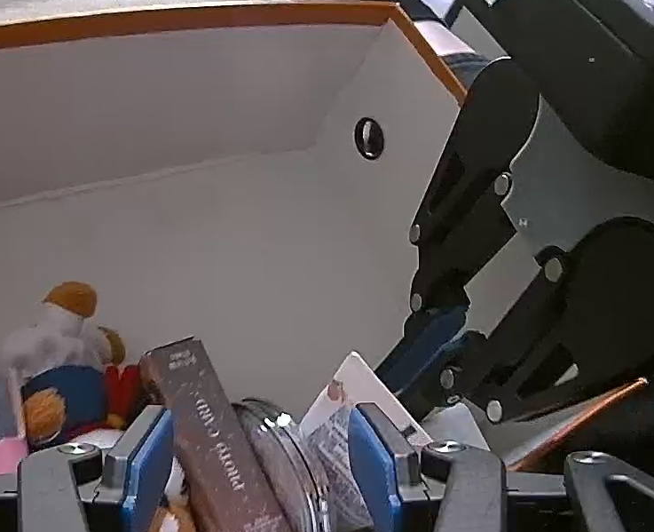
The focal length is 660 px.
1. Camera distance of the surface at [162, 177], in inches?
About 12.1 inches from the camera.
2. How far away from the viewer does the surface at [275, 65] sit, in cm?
Estimated at 27.8 centimeters.
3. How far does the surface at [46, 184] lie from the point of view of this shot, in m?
0.275 meters, roughly.
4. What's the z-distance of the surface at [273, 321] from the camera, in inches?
11.5 inches.
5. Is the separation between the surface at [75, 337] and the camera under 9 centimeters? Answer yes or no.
no
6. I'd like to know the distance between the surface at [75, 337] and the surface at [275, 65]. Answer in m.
Straight line: 0.144 meters.
